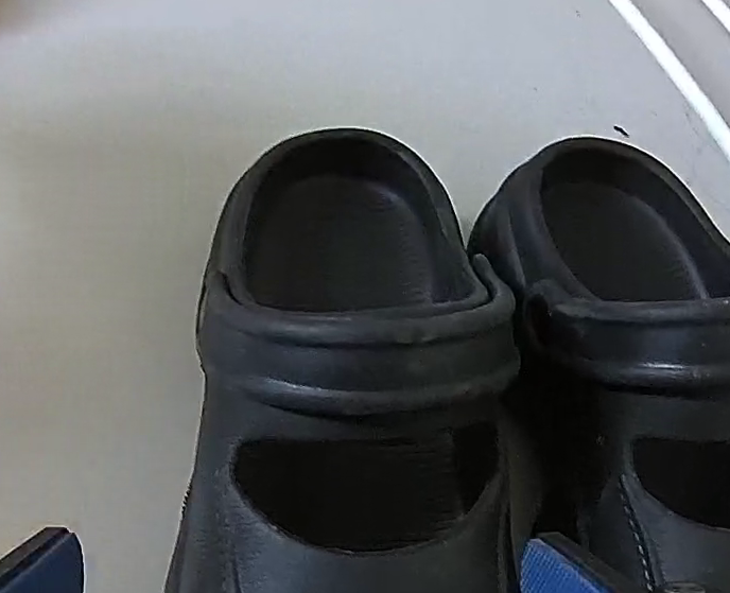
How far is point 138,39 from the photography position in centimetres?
41.0

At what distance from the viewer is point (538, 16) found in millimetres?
428

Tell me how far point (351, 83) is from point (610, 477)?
25.3cm

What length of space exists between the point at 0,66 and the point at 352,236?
258mm

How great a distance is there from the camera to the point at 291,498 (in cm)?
19.9

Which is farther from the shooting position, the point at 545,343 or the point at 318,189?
the point at 318,189

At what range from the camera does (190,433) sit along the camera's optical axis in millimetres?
291

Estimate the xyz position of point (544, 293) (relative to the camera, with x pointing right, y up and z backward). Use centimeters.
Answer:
(5.6, 0.1, -24.2)

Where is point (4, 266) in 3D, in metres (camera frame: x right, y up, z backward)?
(-0.162, 0.015, -0.329)

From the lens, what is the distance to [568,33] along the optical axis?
0.422 metres

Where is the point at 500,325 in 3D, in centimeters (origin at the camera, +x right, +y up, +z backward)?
(3.4, -0.7, -19.8)

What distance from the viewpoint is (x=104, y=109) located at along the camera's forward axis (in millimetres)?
380

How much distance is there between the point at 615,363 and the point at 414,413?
0.200 feet

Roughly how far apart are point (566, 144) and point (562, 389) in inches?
4.19

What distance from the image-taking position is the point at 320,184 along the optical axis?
0.295m

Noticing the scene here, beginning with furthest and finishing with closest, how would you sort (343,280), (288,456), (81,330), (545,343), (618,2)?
(618,2) → (81,330) → (343,280) → (545,343) → (288,456)

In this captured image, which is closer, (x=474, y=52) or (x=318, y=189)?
(x=318, y=189)

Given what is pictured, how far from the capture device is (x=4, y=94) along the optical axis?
388mm

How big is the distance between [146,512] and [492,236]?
16.5 cm

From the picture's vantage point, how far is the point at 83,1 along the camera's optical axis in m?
0.431

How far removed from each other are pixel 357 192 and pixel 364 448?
4.94 inches

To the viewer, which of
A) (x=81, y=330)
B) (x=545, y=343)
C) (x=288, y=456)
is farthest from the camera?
(x=81, y=330)

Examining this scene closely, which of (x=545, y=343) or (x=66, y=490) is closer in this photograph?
(x=545, y=343)
